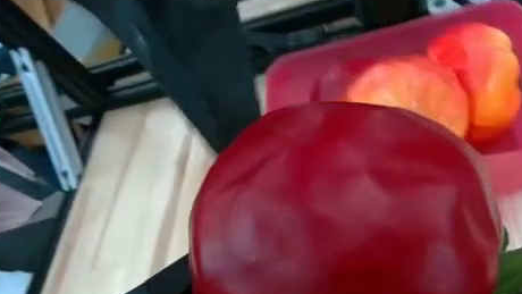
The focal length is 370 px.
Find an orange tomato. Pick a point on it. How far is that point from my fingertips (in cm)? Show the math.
Where the fingertips would meet: at (330, 253), depth: about 10.9 cm
Orange tomato: at (474, 49), depth: about 22.8 cm
Ahead = object depth - fingertip depth = 22.8 - 10.9 = 11.9 cm
Right of the fingertips: about 10.2 cm
Down from the fingertips: about -10.7 cm
Total distance = sqrt(ahead^2 + right^2 + down^2) = sqrt(11.9^2 + 10.2^2 + (-10.7)^2) = 19.0 cm
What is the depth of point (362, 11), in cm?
34.5
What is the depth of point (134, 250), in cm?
34.8
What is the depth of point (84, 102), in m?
0.444
